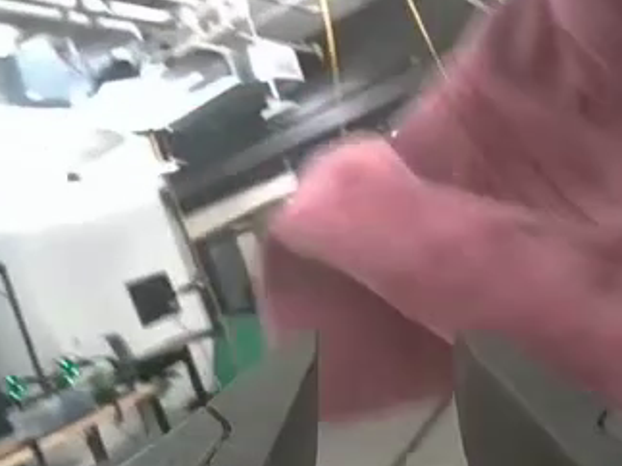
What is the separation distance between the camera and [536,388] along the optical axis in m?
0.079

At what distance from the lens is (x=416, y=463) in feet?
10.811

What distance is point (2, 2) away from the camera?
3345 millimetres

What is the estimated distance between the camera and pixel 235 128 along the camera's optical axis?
5.364m

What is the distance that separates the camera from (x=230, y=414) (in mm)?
72

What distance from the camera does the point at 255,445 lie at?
65mm

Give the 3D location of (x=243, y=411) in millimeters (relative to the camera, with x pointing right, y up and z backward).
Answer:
(-8, -21, -73)

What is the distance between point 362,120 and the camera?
506.9 cm

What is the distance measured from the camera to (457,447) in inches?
129.76

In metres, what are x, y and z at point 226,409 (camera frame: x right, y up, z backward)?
(-0.010, -0.021, -0.074)

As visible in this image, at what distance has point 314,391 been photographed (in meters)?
0.090
